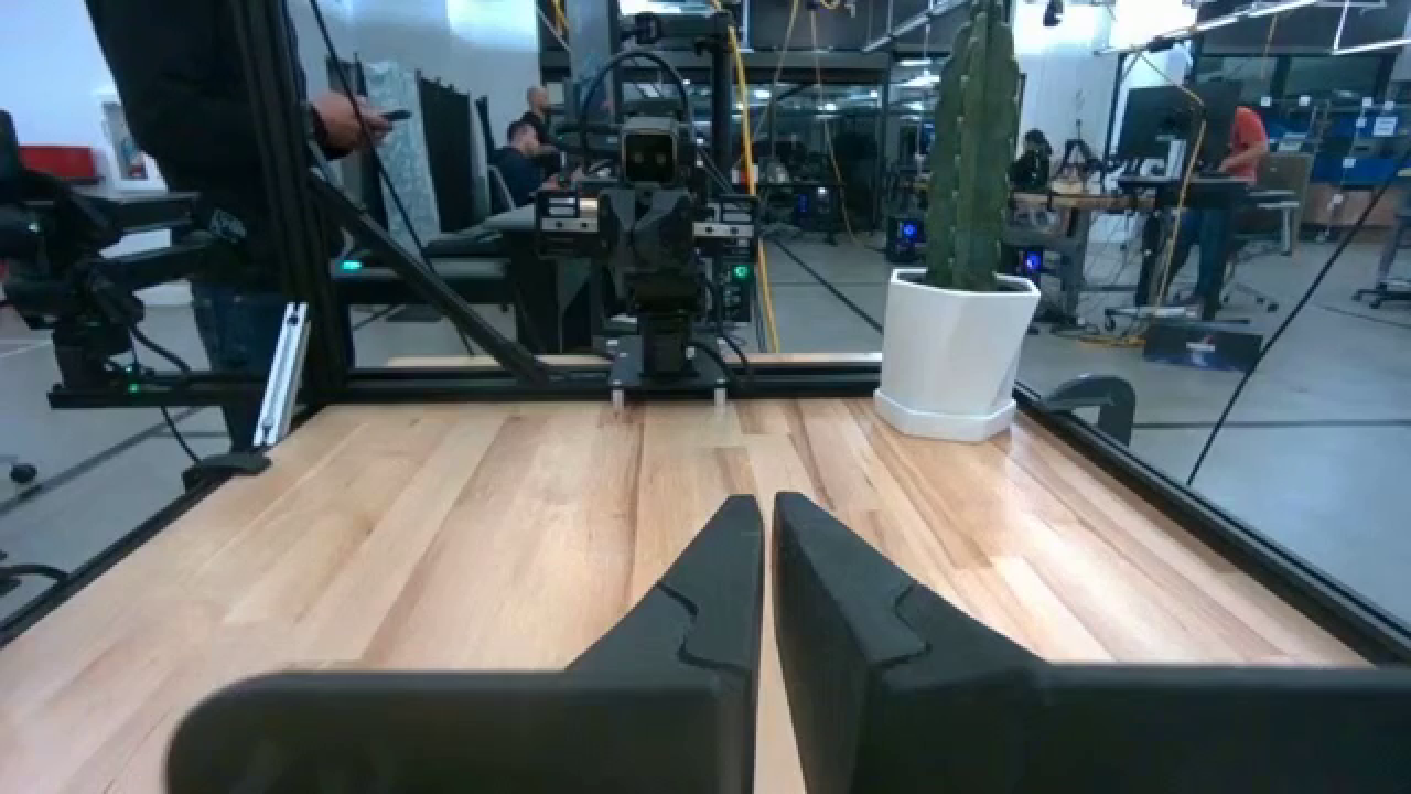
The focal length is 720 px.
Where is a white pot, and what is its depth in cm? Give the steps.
Location: (953, 338)
Edges: (946, 437), (964, 293)
Size in pixels = sqrt((964 - 946)**2 + (437 - 293)**2) = 145 px
Actual size ~ 13.4 cm
Depth = focal length * actual size / size in pixels = 720 * 13.4 / 145 = 66.5 cm
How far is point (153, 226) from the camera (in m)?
0.732
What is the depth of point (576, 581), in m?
0.441
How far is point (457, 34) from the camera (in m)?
5.726
